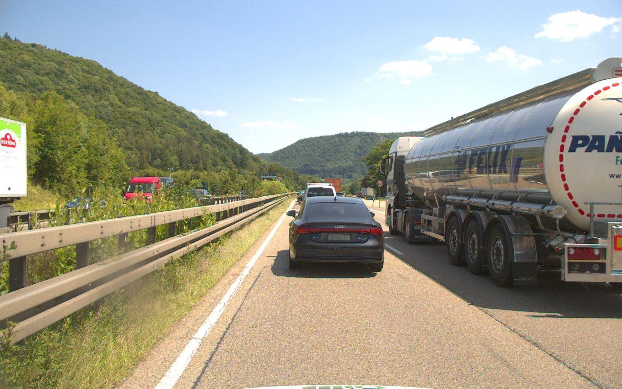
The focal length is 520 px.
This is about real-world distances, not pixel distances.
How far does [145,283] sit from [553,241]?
5948 millimetres

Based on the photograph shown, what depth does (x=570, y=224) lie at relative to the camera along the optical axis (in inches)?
308

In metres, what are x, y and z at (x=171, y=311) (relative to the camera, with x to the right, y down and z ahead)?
(-1.73, 1.37, 6.27)

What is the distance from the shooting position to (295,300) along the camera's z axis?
7530mm

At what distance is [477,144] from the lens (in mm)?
10747

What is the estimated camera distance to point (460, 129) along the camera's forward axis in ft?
41.9

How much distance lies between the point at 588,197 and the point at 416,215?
8954 mm

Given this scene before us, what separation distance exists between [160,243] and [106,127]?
68.9 meters

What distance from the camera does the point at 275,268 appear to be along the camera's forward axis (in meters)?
10.3

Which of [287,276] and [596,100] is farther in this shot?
[287,276]

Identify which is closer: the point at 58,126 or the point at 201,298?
the point at 201,298

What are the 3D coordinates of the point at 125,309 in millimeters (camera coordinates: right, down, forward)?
(-1908, 1125, 5248)

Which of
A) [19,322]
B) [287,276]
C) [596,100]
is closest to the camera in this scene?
[19,322]

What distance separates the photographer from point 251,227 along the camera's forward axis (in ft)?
62.3

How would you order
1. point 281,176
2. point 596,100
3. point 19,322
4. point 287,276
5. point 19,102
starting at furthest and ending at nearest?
1. point 281,176
2. point 19,102
3. point 287,276
4. point 596,100
5. point 19,322

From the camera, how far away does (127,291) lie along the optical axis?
5.38 m

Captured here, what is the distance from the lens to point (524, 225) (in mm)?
8100

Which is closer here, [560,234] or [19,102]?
[560,234]

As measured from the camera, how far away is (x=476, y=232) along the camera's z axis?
10155 millimetres

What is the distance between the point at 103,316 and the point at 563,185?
601 centimetres

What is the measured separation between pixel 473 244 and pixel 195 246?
17.6 ft

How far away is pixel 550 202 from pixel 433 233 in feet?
20.0

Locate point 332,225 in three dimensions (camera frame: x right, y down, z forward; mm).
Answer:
(294, 580, 9253)
